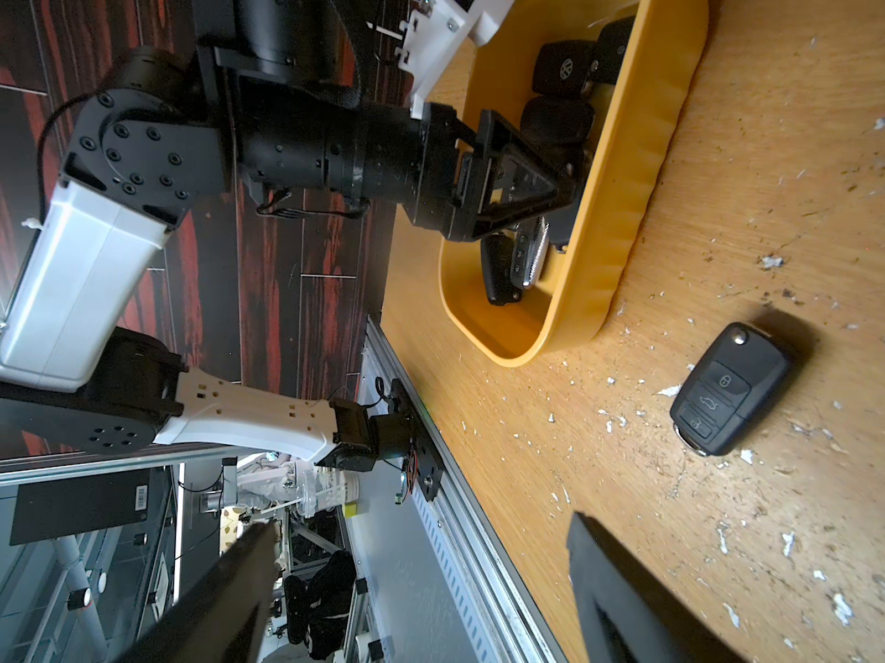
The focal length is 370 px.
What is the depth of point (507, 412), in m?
0.367
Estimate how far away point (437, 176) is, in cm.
21.3
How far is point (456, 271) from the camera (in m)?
0.357
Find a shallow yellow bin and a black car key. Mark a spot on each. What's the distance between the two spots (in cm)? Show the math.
Shallow yellow bin: pixel (559, 311), depth ≈ 21.9 cm
Black car key: pixel (729, 390), depth ≈ 17.9 cm
Gap across the image ≈ 7.6 cm
Depth gap = 21.9 − 17.9 = 4.0 cm
Total distance = √(gap across the image² + depth gap²) = √(7.6² + 4.0²) = 8.6 cm
